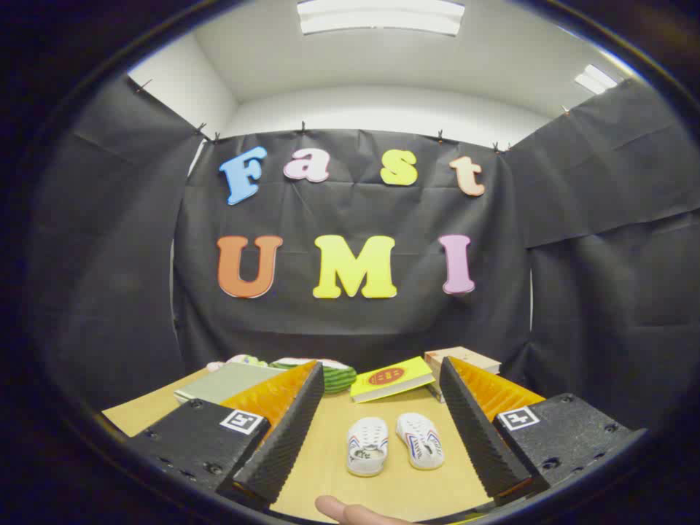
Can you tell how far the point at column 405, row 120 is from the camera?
~118.5 cm.
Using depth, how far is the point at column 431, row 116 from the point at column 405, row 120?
~20.7 cm.
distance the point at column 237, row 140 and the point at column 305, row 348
~144.2 cm.
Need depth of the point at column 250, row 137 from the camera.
~117.4 cm.
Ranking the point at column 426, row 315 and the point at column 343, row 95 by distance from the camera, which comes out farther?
The point at column 343, row 95.
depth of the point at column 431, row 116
~118.7 cm.
